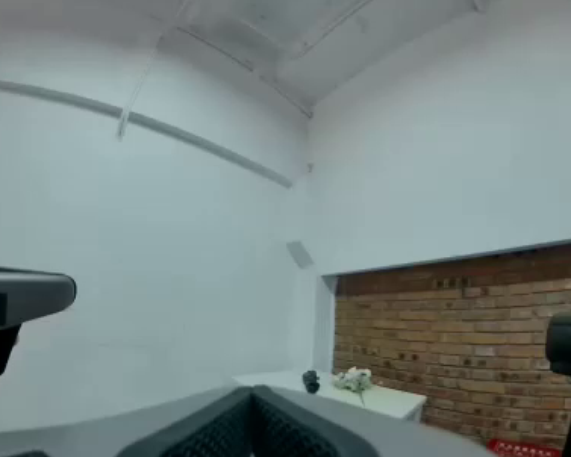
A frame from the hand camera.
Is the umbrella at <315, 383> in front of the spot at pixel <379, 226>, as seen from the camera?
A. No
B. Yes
B
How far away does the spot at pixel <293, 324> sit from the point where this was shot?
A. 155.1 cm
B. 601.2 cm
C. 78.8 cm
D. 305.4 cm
A
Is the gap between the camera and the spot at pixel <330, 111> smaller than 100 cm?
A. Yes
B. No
B
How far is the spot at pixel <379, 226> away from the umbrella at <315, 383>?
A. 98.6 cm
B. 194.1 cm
A
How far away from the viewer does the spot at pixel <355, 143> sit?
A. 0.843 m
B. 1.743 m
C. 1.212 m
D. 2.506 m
B
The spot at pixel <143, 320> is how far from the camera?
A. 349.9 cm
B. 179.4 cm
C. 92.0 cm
C
